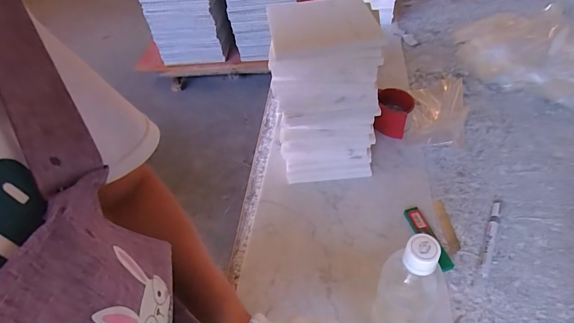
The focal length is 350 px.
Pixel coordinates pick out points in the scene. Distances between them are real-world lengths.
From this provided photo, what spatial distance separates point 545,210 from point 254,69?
6.221 ft

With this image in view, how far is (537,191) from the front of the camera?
0.569 metres

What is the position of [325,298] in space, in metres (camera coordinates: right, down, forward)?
(0.057, 0.196, 0.487)

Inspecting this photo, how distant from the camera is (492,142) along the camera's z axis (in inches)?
26.15

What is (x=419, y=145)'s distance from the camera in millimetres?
655

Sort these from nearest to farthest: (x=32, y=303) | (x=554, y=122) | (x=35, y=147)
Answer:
(x=32, y=303) → (x=35, y=147) → (x=554, y=122)

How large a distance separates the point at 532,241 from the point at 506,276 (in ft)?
0.272

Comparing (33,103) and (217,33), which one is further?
(217,33)

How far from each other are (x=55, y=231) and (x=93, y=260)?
0.024 meters

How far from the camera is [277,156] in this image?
705mm

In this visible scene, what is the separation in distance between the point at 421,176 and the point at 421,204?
2.79 inches

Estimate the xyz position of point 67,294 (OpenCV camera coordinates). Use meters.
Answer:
(-0.107, 0.065, 0.179)

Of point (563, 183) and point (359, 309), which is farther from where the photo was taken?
point (563, 183)

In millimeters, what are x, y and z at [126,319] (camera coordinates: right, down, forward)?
(-92, 92, 207)

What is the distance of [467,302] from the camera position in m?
0.460

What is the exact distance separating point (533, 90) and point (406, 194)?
0.400 metres

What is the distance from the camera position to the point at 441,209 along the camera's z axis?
22.42 inches

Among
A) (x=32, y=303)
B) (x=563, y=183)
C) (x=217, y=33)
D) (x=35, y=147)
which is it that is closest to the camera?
(x=32, y=303)

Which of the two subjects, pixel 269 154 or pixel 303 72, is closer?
pixel 303 72

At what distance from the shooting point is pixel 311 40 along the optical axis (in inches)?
19.55

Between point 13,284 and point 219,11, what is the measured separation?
7.267 ft

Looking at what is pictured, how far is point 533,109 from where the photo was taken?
2.310ft

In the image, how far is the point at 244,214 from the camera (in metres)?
0.621
